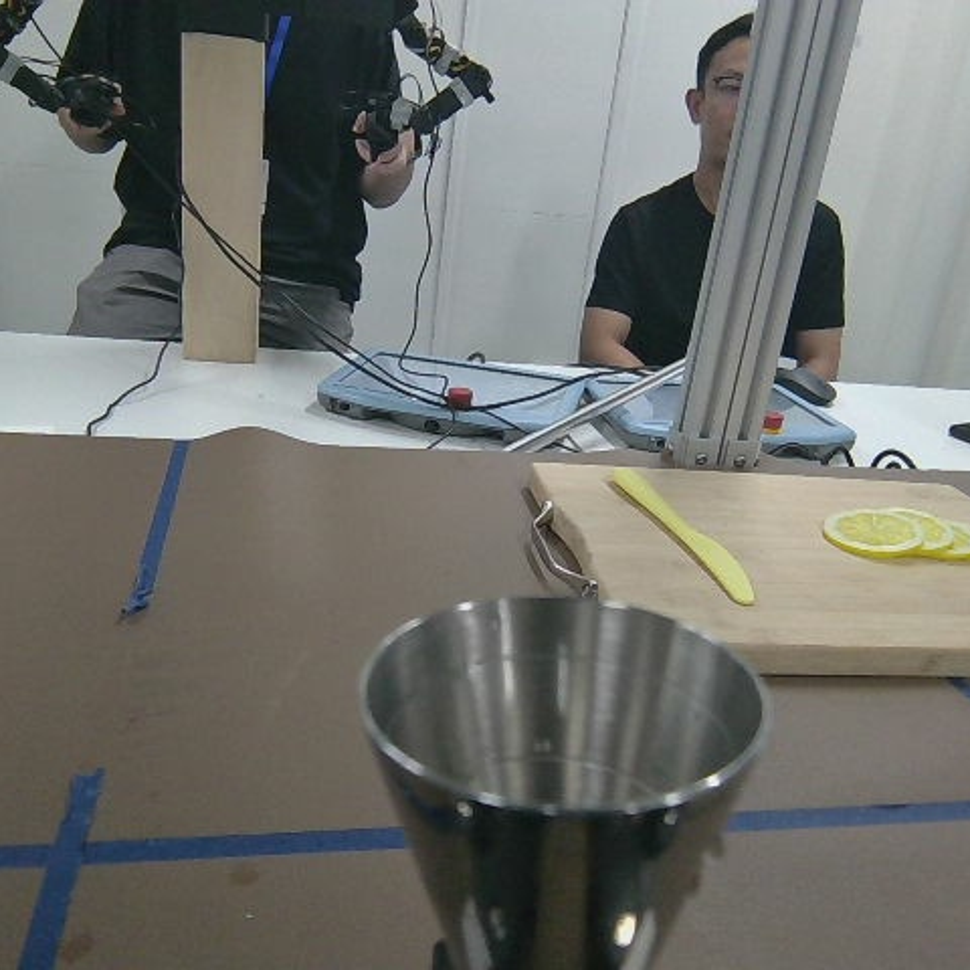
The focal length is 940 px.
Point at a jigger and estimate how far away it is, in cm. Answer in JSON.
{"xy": [564, 746], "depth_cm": 18.8}
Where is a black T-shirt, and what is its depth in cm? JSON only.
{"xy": [651, 263], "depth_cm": 181.9}
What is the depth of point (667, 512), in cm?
57.7
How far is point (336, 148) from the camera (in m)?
1.552
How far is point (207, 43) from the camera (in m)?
1.106
